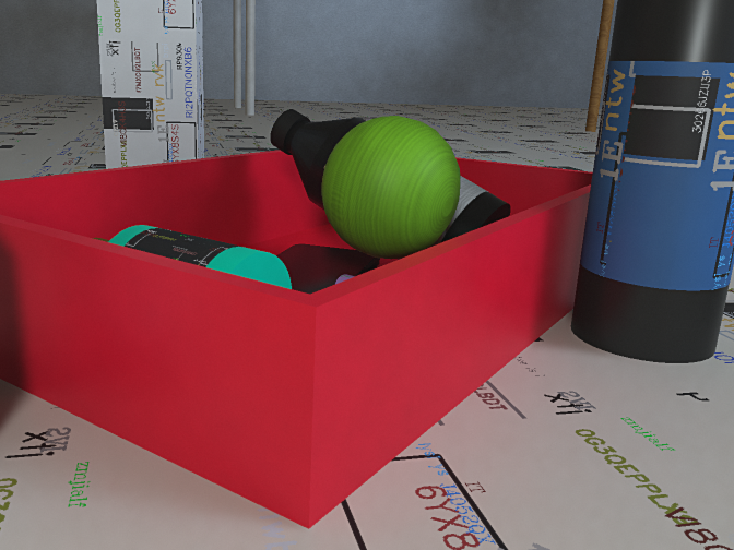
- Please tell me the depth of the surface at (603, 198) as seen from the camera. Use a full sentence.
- The surface at (603, 198) appears at a camera distance of 37.6 cm.
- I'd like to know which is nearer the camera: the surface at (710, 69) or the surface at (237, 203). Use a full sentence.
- The surface at (710, 69) and the surface at (237, 203) differ in depth, and the closer of them is the surface at (710, 69).
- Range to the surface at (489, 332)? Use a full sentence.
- The estimated depth of the surface at (489, 332) from the camera is 33.0 cm.
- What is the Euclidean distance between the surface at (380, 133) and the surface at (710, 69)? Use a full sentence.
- In the real scene, the surface at (380, 133) and the surface at (710, 69) are separated by 15.6 cm, point to point.
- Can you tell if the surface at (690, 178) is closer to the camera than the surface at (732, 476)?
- No.
